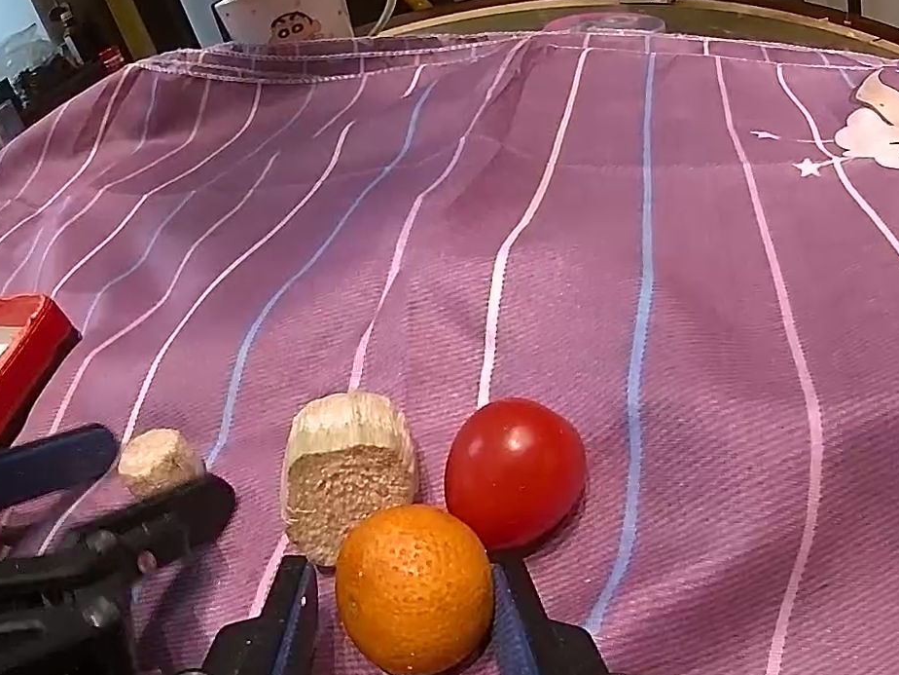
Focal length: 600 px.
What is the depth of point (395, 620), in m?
0.11
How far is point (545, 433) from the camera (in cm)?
12.2
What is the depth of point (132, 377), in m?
0.22
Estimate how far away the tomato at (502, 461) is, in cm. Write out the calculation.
Physical span ≈ 3.0 cm
Edges: (463, 424), (563, 518)
Apparent span = √((563 − 463)² + (518 − 424)²) = 137 px
Depth = focal length × physical span ÷ apparent span = 600 × 3.0 ÷ 137 = 13.1 cm
